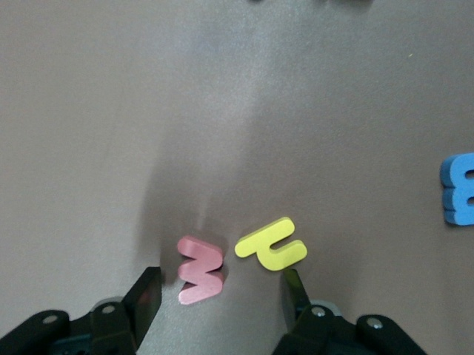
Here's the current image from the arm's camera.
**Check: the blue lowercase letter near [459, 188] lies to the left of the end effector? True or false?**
false

